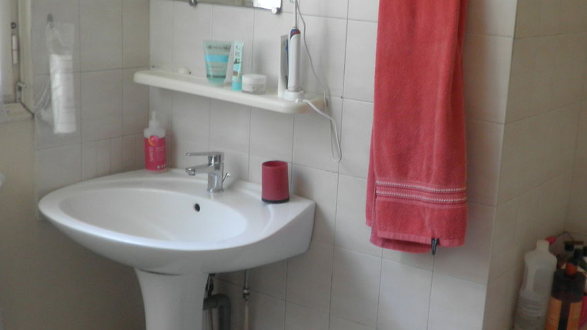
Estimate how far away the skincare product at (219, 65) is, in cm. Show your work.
Edges: (217, 41), (217, 85)
Actual size ≈ 12.2 cm
Apparent size = 85 - 41 = 44 px
Focal length ≈ 820 px
Distance = focal length * actual size / apparent size = 820 * 12.2 / 44 = 227.4 cm
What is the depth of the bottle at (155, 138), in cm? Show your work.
Edges: (154, 112), (155, 171)
Actual size ≈ 17.6 cm
Apparent size = sqrt((155 - 154)^2 + (171 - 112)^2) = 59 px
Distance = focal length * actual size / apparent size = 820 * 17.6 / 59 = 244.6 cm
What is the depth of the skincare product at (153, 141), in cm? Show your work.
Edges: (153, 112), (156, 171)
Actual size ≈ 17.6 cm
Apparent size = sqrt((156 - 153)^2 + (171 - 112)^2) = 59 px
Distance = focal length * actual size / apparent size = 820 * 17.6 / 59 = 244.6 cm
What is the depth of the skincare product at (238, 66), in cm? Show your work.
Edges: (237, 41), (235, 90)
Actual size ≈ 13.5 cm
Apparent size = sqrt((237 - 235)^2 + (90 - 41)^2) = 49 px
Distance = focal length * actual size / apparent size = 820 * 13.5 / 49 = 225.9 cm
